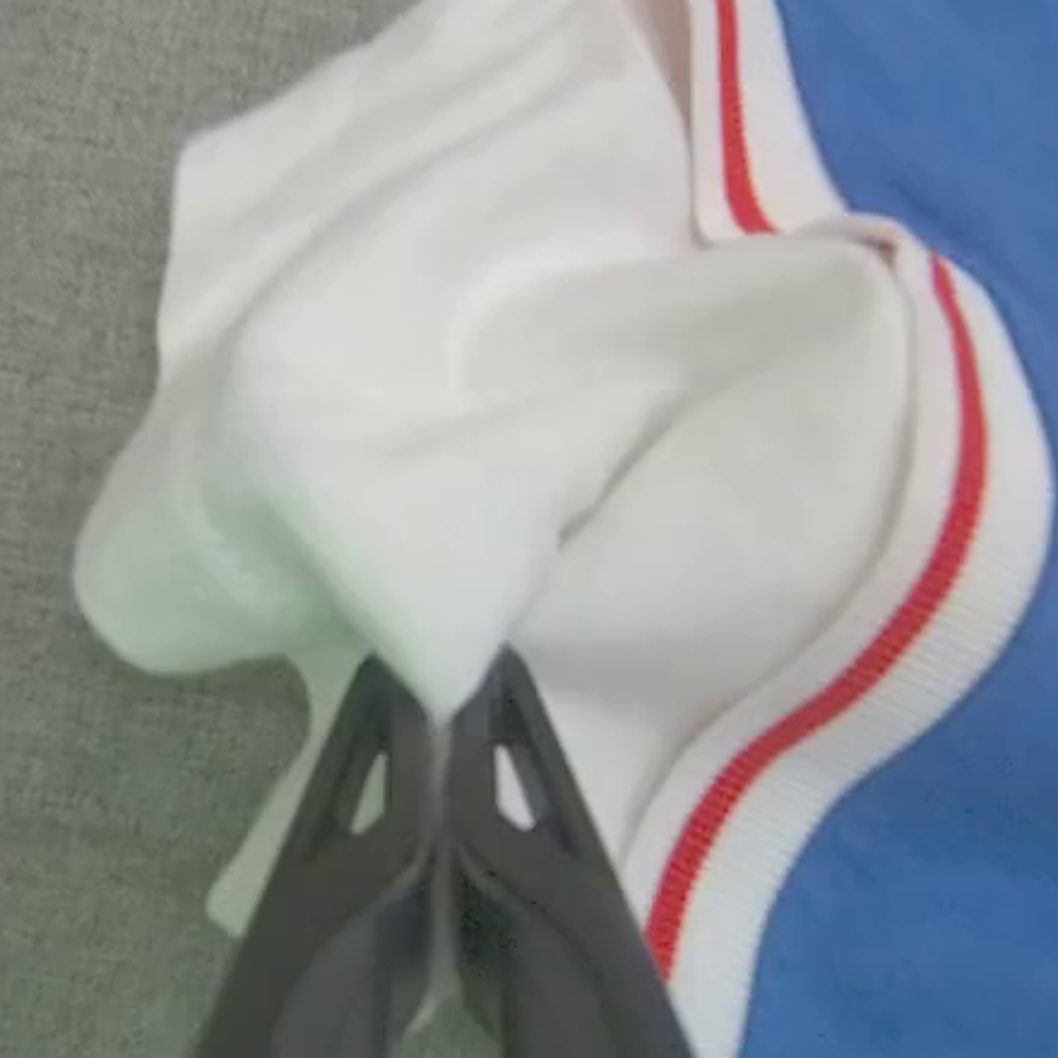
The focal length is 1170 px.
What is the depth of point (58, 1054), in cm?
12.2
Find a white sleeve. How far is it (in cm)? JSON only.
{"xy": [525, 426], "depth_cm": 11.1}
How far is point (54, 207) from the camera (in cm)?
13.8
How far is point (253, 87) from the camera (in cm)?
14.4
